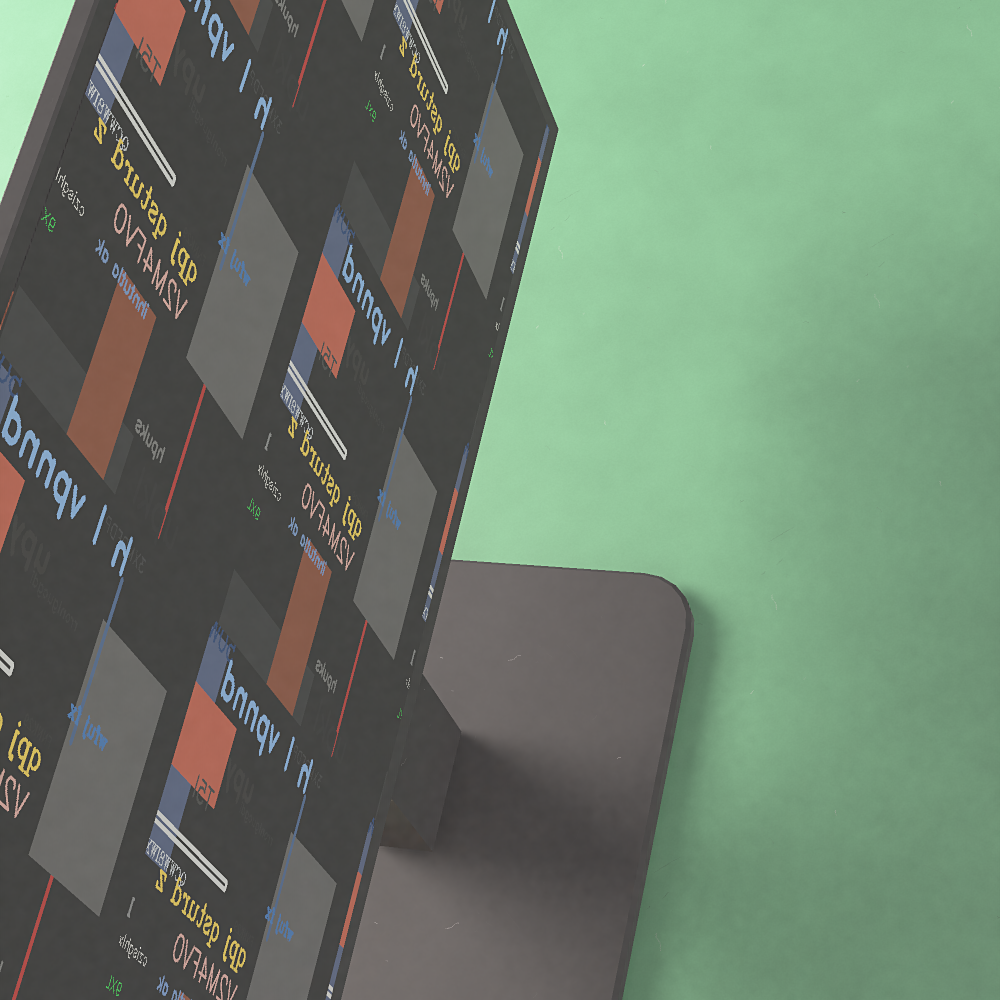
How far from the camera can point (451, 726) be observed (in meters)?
1.045

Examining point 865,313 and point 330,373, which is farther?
point 865,313

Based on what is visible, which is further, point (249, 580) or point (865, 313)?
point (865, 313)

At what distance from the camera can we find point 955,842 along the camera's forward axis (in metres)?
0.984

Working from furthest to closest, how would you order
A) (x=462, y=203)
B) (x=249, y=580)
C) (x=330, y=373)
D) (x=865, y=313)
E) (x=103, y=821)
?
(x=865, y=313) → (x=462, y=203) → (x=330, y=373) → (x=249, y=580) → (x=103, y=821)

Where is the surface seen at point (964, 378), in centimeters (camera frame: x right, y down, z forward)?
(20.4, -5.3, 108.8)

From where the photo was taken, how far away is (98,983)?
0.742m

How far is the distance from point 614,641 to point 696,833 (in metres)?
0.093

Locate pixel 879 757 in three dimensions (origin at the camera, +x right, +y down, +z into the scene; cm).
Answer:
(15.5, 10.5, 101.0)

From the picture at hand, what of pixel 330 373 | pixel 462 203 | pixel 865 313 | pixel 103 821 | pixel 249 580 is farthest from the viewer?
pixel 865 313

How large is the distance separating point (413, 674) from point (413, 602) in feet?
0.096

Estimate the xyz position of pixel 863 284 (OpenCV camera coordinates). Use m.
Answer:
(0.165, -0.098, 1.127)

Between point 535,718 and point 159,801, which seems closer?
point 159,801

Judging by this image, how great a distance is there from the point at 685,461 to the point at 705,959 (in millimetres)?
232

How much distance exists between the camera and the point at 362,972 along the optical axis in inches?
39.89

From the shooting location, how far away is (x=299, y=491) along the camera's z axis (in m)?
0.859

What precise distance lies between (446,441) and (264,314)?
0.181 m

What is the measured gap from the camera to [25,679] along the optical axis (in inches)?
27.21

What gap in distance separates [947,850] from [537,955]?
169 millimetres

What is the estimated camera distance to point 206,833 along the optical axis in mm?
805

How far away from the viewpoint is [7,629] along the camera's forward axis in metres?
0.680

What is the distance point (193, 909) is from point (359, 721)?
141 mm

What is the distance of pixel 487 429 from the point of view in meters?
1.143
